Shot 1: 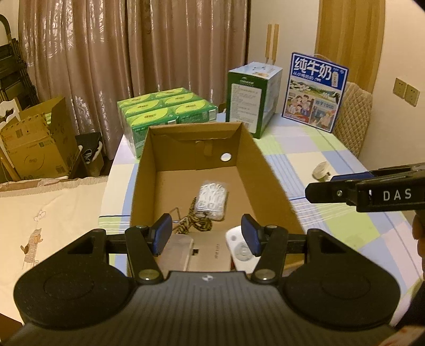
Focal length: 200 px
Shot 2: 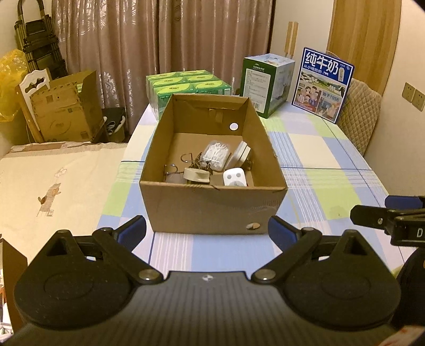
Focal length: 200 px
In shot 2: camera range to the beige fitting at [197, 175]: 0.38 m
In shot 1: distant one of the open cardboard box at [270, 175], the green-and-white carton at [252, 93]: the green-and-white carton
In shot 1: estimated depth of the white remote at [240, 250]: 0.28 m
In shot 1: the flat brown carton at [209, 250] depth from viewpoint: 0.31 m
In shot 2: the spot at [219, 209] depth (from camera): 0.29 m
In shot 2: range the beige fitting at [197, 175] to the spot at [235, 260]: 0.17 m
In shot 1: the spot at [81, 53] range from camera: 1.07 m
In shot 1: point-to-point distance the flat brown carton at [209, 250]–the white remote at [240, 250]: 0.06 m
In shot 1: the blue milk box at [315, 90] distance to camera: 0.62 m
